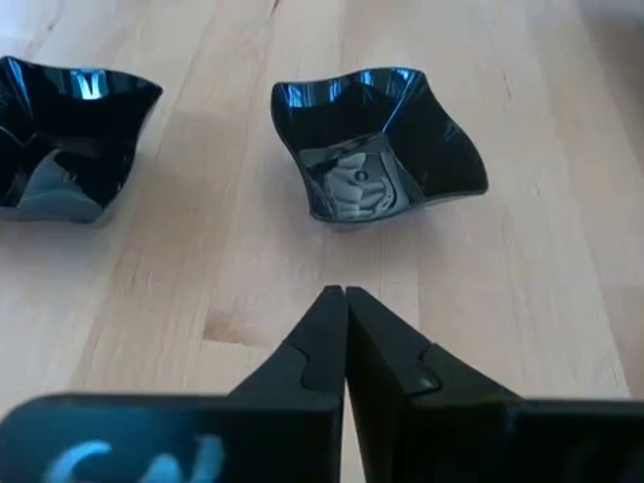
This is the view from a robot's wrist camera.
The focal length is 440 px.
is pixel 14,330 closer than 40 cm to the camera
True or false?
true
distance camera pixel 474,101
I'd say 29.6 cm.
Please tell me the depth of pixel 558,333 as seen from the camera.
Its depth is about 22.2 cm.
